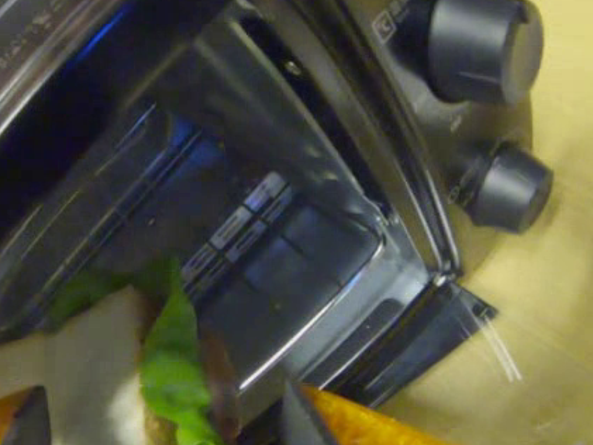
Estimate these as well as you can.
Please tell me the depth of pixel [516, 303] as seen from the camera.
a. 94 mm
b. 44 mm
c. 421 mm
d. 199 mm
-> d
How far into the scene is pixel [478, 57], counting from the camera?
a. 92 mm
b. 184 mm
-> a
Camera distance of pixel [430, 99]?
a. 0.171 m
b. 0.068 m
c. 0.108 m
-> c
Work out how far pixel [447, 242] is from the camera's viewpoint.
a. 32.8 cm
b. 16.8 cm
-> b
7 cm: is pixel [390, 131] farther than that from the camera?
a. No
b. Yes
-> b
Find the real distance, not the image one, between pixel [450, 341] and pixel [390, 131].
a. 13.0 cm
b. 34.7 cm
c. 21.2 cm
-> a
